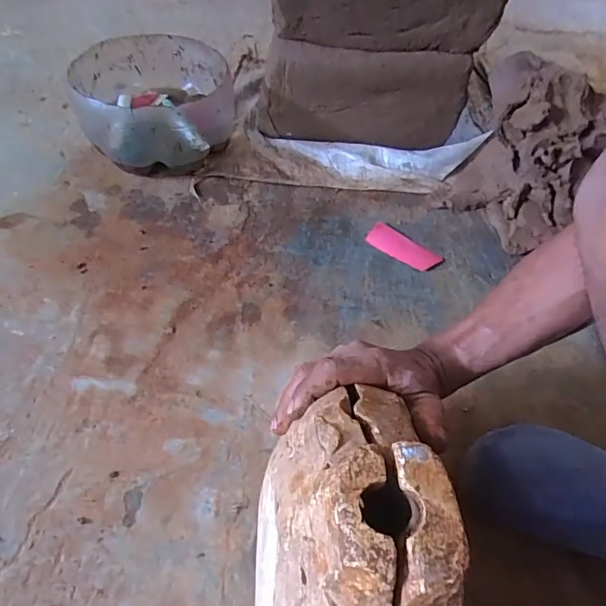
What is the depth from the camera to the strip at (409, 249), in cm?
68.6
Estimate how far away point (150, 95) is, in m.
0.700
